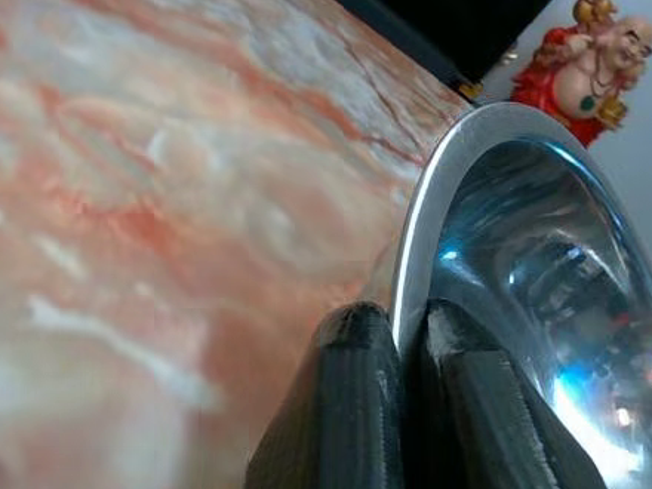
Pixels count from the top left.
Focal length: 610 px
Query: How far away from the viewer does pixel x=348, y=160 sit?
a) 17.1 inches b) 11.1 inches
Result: a) 17.1 inches
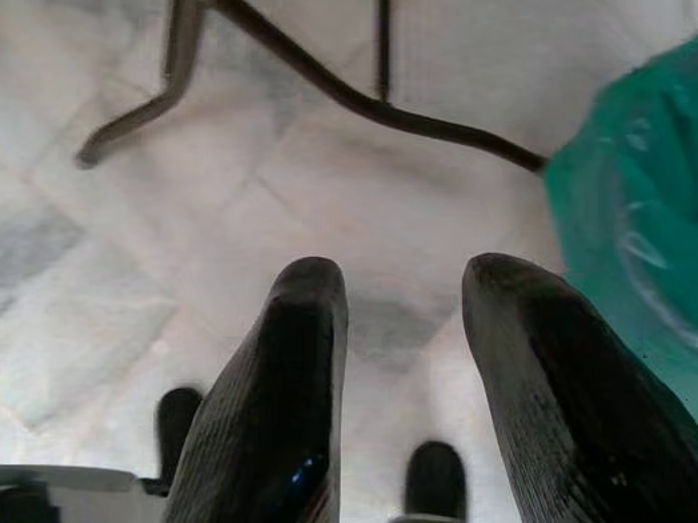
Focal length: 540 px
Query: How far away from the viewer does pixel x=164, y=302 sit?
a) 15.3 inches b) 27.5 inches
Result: b) 27.5 inches
